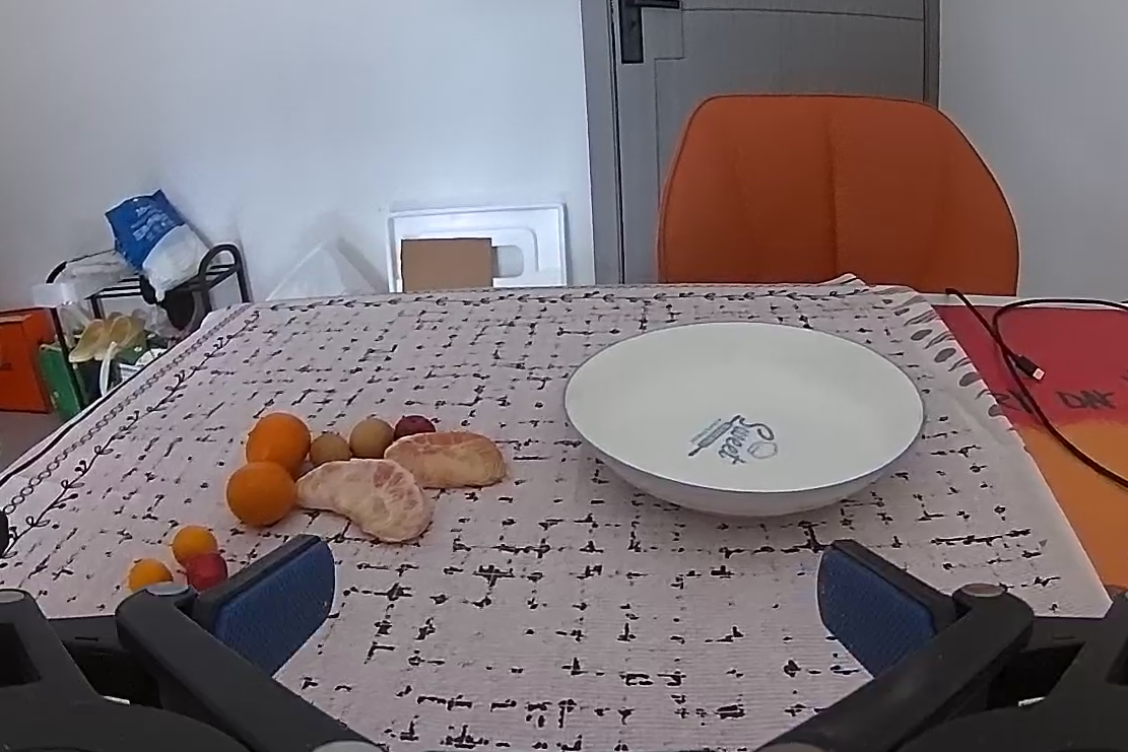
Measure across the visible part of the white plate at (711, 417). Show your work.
Real size ≈ 19.6 cm
Opposite edges: (570, 420), (922, 420)
Apparent size = 922 - 570 = 352 px
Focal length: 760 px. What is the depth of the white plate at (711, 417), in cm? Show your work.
Distance = focal length * real size / apparent size = 760 * 19.6 / 352 = 42.3 cm
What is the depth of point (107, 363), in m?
1.737
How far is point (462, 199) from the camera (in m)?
1.926
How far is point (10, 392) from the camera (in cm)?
214.1
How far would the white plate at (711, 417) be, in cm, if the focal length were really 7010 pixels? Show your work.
Distance = focal length * real size / apparent size = 7010 * 19.6 / 352 = 390.3 cm
